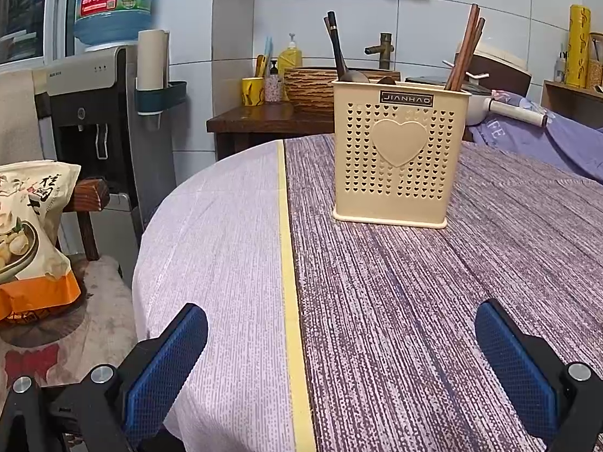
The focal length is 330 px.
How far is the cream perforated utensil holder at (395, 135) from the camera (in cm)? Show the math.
Physical span ≈ 13.0 cm
Opposite edges: (335, 150), (457, 158)
Span in pixels = √((457 − 335)² + (158 − 150)²) = 122 px
Distance from the camera = focal length × physical span ÷ span in pixels = 330 × 13.0 ÷ 122 = 35.2 cm
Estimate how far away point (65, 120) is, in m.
0.710
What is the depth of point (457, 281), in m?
0.284
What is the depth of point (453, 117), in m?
0.316
